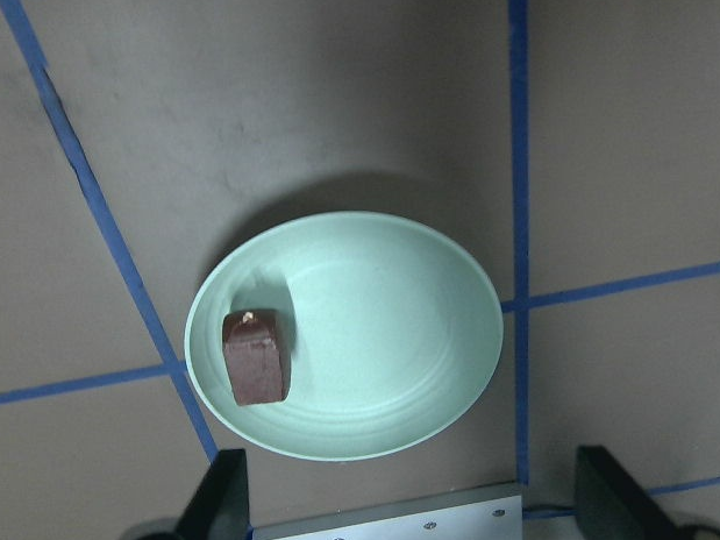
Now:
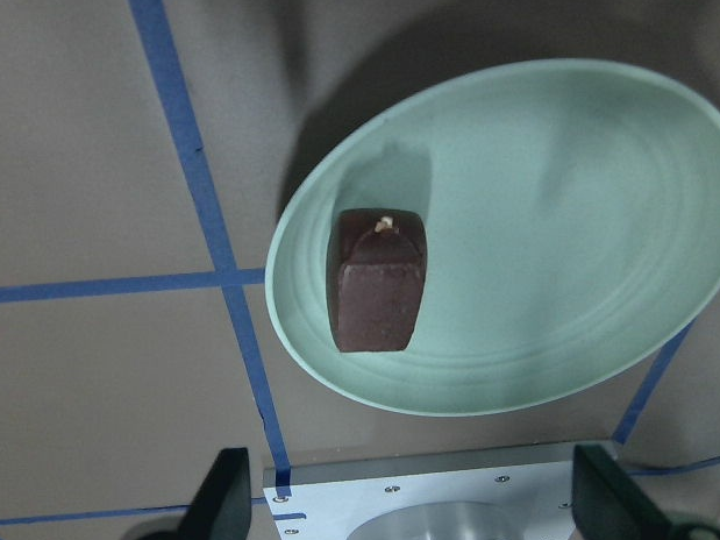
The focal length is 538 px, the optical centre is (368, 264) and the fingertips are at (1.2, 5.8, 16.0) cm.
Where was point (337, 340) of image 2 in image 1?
[235, 398]
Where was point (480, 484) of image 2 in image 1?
[413, 532]
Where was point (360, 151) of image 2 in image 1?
[235, 274]
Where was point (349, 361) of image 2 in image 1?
[266, 422]
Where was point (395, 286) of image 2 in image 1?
[260, 355]
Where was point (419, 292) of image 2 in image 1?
[278, 359]
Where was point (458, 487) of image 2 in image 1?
[395, 537]
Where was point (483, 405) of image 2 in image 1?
[380, 447]
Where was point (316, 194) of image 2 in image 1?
[214, 303]
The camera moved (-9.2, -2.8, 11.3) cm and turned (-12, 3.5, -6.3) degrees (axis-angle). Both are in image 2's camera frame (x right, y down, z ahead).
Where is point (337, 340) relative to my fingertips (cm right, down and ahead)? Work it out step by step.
Same point in image 1: (235, 398)
Lens distortion: small
Without the rotation = (235, 398) rotated by (12, -3.5, 6.3) degrees = (196, 267)
Shift in x = 196 − 337 = -141 px
Pixels from centre = 196 − 368 = -172 px
Depth = (focal length × move right − pixels from centre × move ahead) / shift = (538 × (-9.2) − (-172) × 11.3) / (-141) = (-4949.6 − (-1943.6)) / (-141) = -3006 / (-141) = 21.3 cm
Right of the camera = (x − centre x) × depth / focal length = (337 − 368) × 21.3 / 538 = -1.2 cm
Down from the camera = (y − centre y) × depth / focal length = (340 − 264) × 21.3 / 538 = 3.0 cm
Offset = (right, down, depth) − fingertips = (-1.2, 3.0, 21.3) − (1.2, 5.8, 16.0) = (-2.4, -2.8, 5.3) cm
If I closed now, would that point be between the fingertips? no
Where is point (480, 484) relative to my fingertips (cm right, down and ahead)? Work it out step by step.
Same point in image 1: (413, 532)
Lens distortion: small
Without the rotation = (413, 532) rotated by (12, -3.5, 6.3) degrees = (356, 404)
Shift in x = 356 − 480 = -124 px
Pixels from centre = 356 − 368 = -12 px
Depth = (focal length × move right − pixels from centre × move ahead) / shift = (538 × (-9.2) − (-12) × 11.3) / (-124) = (-4949.6 − (-135.6)) / (-124) = -4814 / (-124) = 38.8 cm
Right of the camera = (x − centre x) × depth / focal length = (480 − 368) × 38.8 / 538 = 8.1 cm
Down from the camera = (y − centre y) × depth / focal length = (484 − 264) × 38.8 / 538 = 15.9 cm
Offset = (right, down, depth) − fingertips = (8.1, 15.9, 38.8) − (1.2, 5.8, 16.0) = (6.9, 10.1, 22.8) cm
If I closed now, would that point be between the fingertips? no
